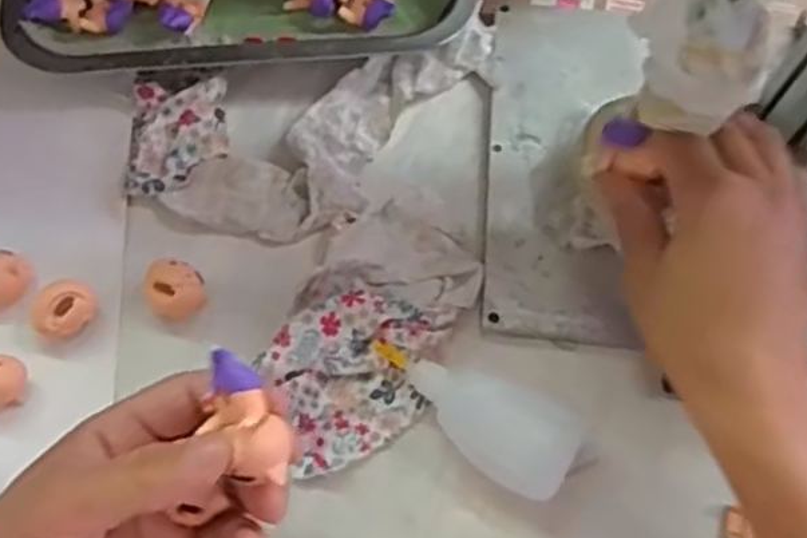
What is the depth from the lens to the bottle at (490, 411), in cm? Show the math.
Opposite edges: (372, 350), (580, 454)
Physical size across the line of sight ≈ 10.7 cm
Apparent size = √((580 − 372)² + (454 − 350)²) = 233 px
Focal length ≈ 850 px
Depth = focal length × physical size ÷ apparent size = 850 × 10.7 ÷ 233 = 39.0 cm
